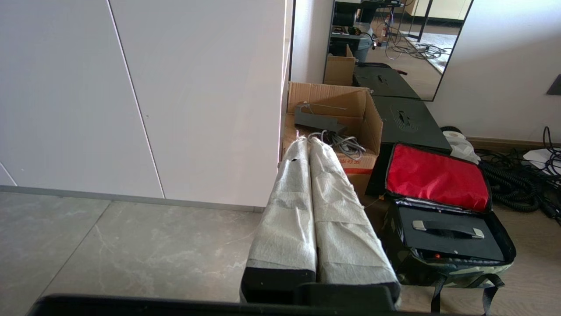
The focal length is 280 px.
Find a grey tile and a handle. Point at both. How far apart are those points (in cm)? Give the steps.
Grey tile: at (158, 250), depth ≈ 86.8 cm
Handle: at (427, 226), depth ≈ 80.2 cm
Offset in the image plane ≈ 80.2 cm
Depth offset = 86.8 - 80.2 = 6.6 cm
Distance = sqrt(offset in the image plane^2 + depth offset^2) = sqrt(80.2^2 + 6.6^2) = 80.5 cm
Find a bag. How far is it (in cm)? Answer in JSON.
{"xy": [449, 246], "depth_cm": 75.8}
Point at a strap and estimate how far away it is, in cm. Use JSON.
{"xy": [435, 303], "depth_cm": 72.7}
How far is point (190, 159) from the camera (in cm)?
78.5
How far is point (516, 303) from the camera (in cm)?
79.5
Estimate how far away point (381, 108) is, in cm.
114.1
